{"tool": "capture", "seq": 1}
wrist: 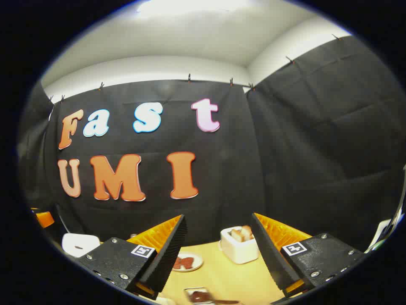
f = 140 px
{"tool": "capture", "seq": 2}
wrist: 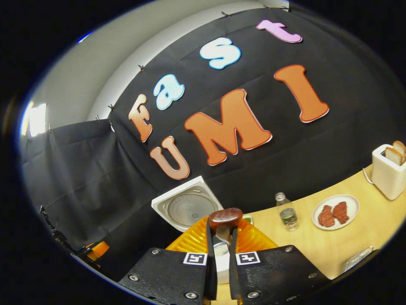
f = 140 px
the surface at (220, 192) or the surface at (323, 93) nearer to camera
The surface at (323, 93).
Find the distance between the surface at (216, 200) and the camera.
50.7 centimeters.
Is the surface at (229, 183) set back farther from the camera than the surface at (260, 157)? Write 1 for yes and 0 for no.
1
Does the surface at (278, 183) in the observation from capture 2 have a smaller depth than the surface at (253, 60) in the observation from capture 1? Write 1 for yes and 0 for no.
1
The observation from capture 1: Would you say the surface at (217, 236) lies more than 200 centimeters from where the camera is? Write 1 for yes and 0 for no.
0
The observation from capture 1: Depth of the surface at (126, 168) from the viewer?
72.2 centimeters.
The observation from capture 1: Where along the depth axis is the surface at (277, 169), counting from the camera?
80.8 centimeters.
